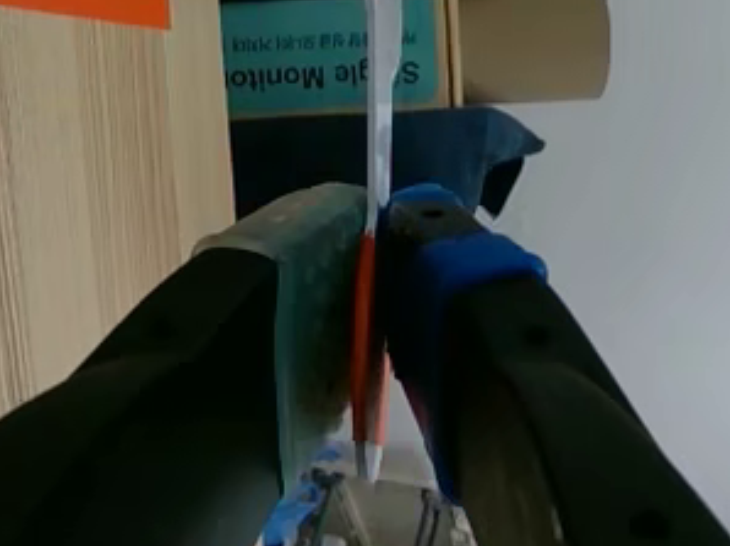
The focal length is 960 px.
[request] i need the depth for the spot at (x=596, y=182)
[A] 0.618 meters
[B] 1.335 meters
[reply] B
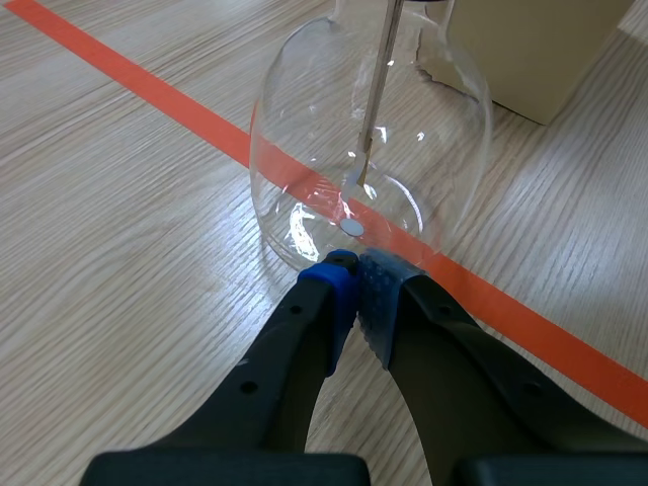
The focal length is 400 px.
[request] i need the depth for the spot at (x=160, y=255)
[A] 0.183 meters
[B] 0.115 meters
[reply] A
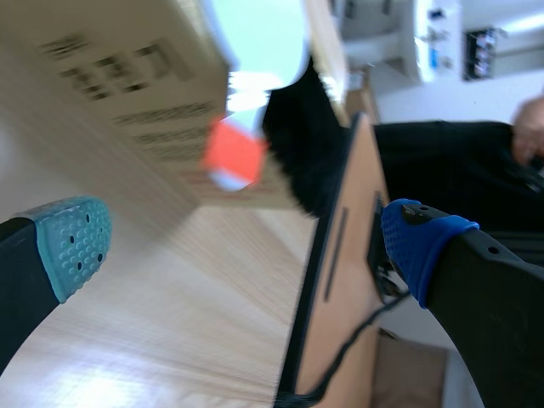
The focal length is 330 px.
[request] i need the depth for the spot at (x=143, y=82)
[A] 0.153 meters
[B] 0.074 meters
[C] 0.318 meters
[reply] A
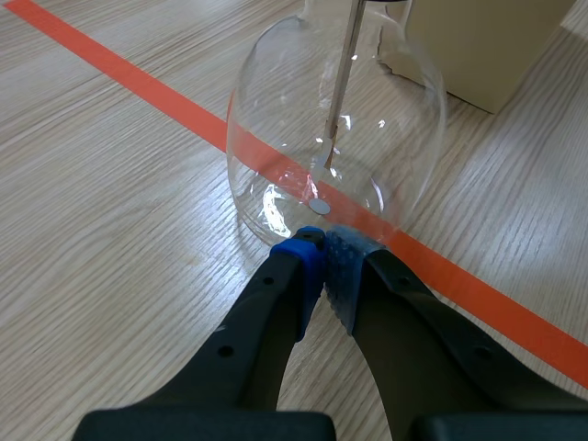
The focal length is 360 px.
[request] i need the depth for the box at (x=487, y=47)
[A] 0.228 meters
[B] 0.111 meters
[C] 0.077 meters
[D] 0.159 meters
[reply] A
